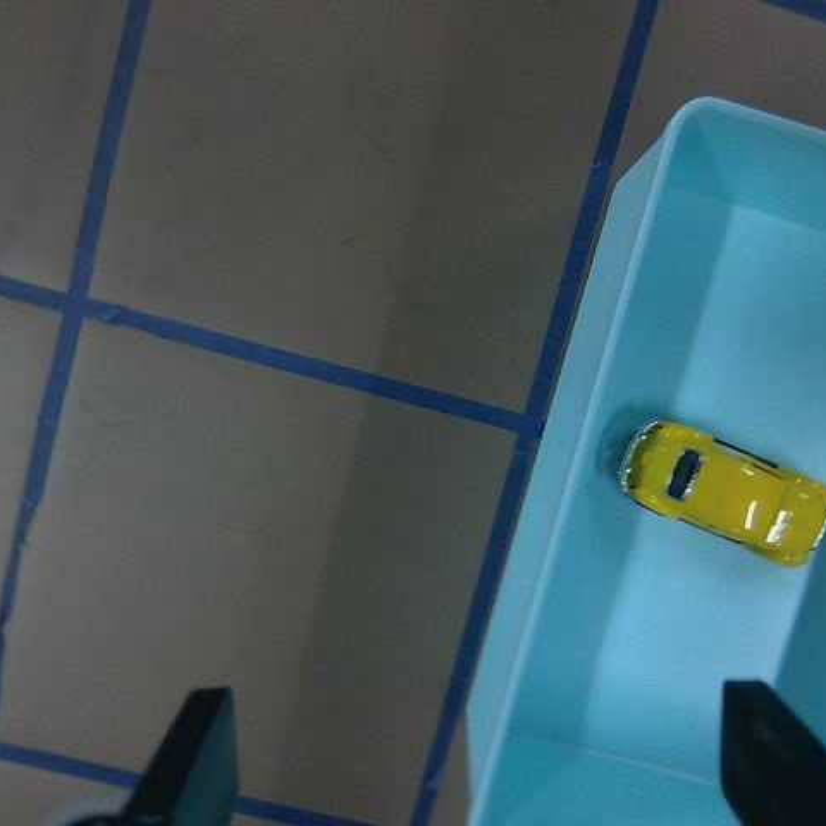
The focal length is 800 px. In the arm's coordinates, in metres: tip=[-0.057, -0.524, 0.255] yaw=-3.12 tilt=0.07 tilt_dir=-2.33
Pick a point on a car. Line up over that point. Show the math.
Car: pixel (678, 472)
Spot straight below the gripper: (416, 499)
Error right in the picture ≈ 0.125 m
Error up in the picture ≈ 0.016 m
Picture right, in the arm's axes = (cos(yaw), sin(yaw)) = (cos(-3.12), sin(-3.12)) = (-1.000, -0.022)
Picture up, in the arm's axes = (-sin(yaw), cos(yaw)) = (0.022, -1.000)
Move = error right × picture right + error up × picture up = 0.125 × (-1.000, -0.022) + 0.016 × (0.022, -1.000) = (-0.125, -0.019) m
New position = tip + move = (-0.057, -0.524) + (-0.125, -0.019) = (-0.182, -0.543) m
Distance to move = √((-0.125)² + (-0.019)²) = 0.126 m
Lined up before the move (within 0.02 m)? 0.126 ≥ 0.02, so no
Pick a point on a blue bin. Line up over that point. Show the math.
Blue bin: pixel (771, 305)
Spot straight below the gripper: (416, 499)
Error right in the picture ≈ 0.182 m
Error up in the picture ≈ 0.097 m
Picture right, in the arm's axes = (cos(yaw), sin(yaw)) = (cos(-3.12), sin(-3.12)) = (-1.000, -0.022)
Picture up, in the arm's axes = (-sin(yaw), cos(yaw)) = (0.022, -1.000)
Move = error right × picture right + error up × picture up = 0.182 × (-1.000, -0.022) + 0.097 × (0.022, -1.000) = (-0.180, -0.101) m
New position = tip + move = (-0.057, -0.524) + (-0.180, -0.101) = (-0.237, -0.625) m
Distance to move = √((-0.180)² + (-0.101)²) = 0.206 m
Lined up before the move (within 0.02 m)? 0.206 ≥ 0.02, so no
